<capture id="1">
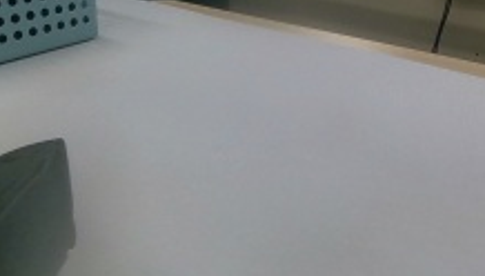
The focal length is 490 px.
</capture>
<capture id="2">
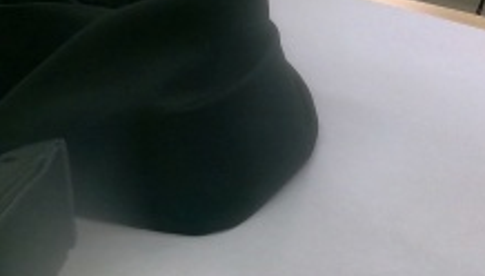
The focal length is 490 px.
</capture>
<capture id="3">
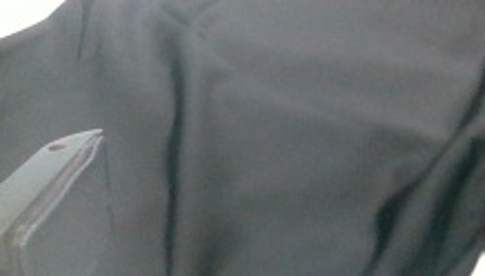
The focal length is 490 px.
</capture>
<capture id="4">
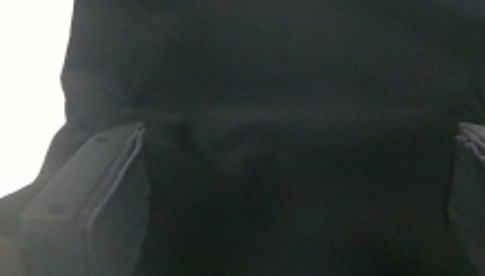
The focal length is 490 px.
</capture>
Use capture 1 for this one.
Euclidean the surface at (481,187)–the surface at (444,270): 8 cm
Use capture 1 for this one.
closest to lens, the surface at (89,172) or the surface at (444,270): The surface at (444,270)
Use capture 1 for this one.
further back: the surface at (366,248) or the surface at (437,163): The surface at (437,163)
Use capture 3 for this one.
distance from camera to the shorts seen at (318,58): 20 cm
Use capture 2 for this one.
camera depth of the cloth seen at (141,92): 20 cm
